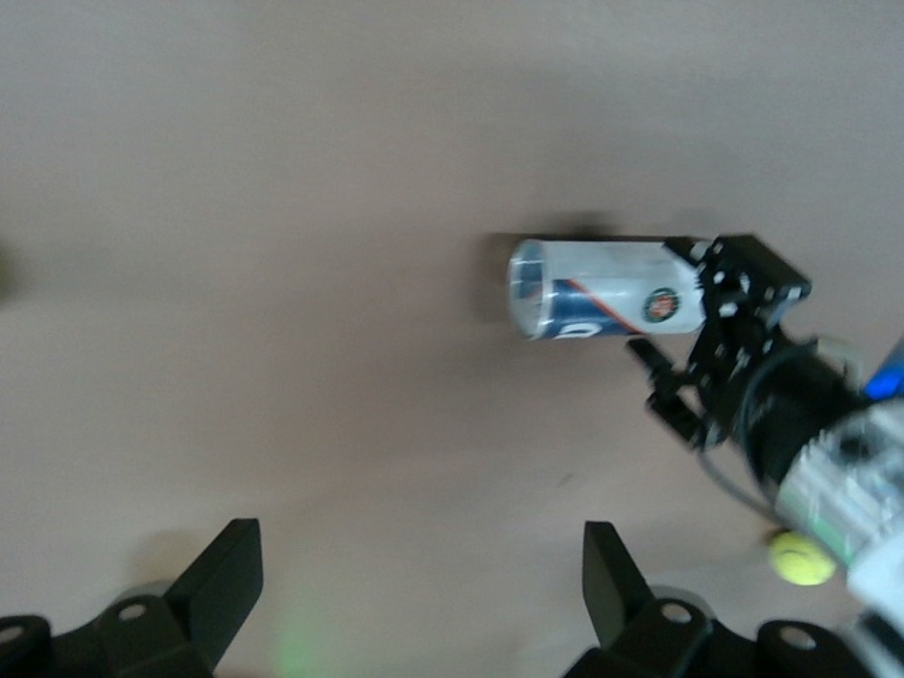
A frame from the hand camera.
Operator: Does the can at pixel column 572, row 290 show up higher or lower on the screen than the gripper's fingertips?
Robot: higher
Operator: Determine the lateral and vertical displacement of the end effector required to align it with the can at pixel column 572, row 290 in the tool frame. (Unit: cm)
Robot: right by 9.0; up by 8.1
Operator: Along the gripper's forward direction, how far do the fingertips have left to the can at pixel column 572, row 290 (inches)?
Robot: 8.6
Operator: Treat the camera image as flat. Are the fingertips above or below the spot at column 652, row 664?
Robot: above
